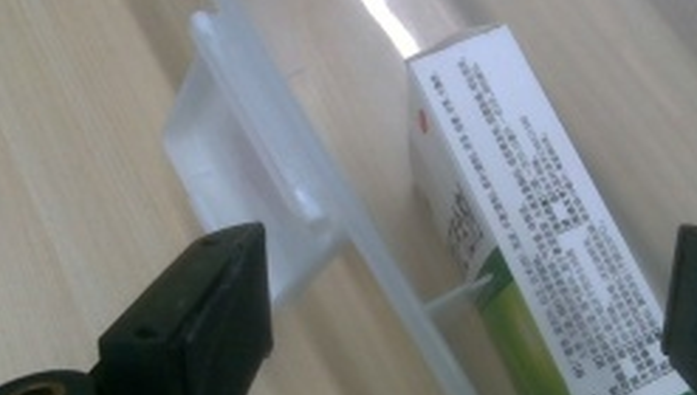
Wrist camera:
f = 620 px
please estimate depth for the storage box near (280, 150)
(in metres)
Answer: 0.146m.
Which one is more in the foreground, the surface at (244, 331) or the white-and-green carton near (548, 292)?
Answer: The surface at (244, 331).
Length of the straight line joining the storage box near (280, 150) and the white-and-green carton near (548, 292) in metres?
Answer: 0.070m.
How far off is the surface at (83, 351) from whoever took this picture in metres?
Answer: 0.237m.
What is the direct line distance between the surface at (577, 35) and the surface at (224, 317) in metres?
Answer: 0.226m.
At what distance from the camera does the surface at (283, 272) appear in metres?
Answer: 0.172m.
